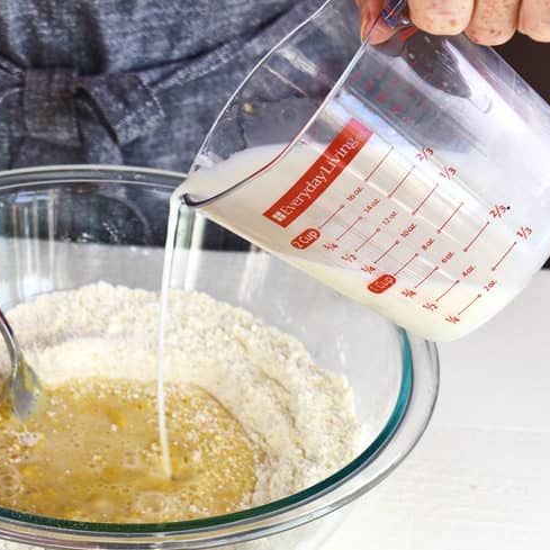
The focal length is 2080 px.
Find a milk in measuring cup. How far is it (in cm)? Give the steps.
Position in the image: (386, 224)
Endpoints: (189, 176), (542, 262)
Span in pixels = sqrt((542 - 189)^2 + (262 - 176)^2) = 363 px
True span ≈ 13.3 cm
Distance = focal length * true span / span in pixels = 2080 * 13.3 / 363 = 76.2 cm
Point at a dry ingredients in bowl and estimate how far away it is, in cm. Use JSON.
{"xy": [108, 351], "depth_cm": 96.9}
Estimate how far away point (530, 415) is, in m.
0.97
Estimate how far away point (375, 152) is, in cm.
73.5
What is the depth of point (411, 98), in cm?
74.0
